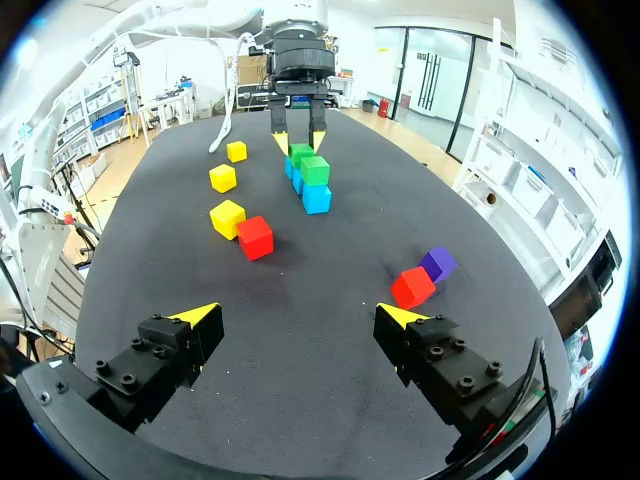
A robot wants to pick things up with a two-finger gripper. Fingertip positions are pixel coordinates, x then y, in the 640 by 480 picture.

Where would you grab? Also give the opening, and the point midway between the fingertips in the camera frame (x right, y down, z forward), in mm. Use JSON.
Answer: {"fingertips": [[295, 187], [332, 183]], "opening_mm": 52, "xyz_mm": [10, -63, 272]}

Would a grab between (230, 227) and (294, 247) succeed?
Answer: No

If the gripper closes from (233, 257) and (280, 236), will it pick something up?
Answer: Yes

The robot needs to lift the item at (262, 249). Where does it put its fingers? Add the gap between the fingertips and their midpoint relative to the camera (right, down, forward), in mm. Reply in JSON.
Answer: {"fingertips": [[232, 252], [277, 235]], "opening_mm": 53, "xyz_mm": [-56, 11, 224]}

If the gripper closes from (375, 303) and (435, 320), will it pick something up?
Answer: No

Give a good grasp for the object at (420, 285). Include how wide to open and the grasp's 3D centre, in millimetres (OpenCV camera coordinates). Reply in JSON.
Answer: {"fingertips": [[392, 268], [427, 317]], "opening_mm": 66, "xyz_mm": [103, 60, 189]}

